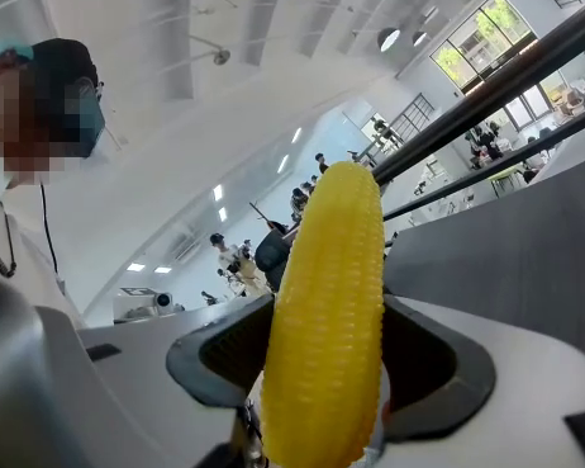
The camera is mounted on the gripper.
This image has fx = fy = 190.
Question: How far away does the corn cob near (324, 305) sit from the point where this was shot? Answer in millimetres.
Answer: 80mm.

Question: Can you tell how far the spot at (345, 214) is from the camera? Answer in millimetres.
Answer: 96mm.

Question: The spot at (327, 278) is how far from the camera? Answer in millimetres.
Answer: 85mm.

